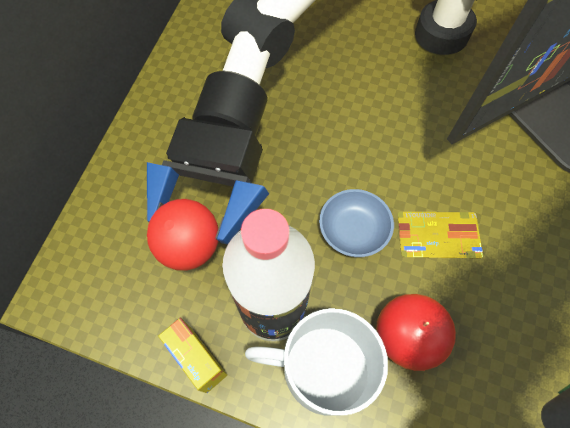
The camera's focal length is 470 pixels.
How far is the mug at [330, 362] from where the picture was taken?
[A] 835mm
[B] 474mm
B
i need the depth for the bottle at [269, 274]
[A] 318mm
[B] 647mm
A
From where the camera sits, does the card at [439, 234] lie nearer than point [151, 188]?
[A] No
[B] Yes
A
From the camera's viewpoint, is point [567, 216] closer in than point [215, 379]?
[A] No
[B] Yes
A
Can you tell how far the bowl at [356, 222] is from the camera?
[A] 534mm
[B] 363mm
A
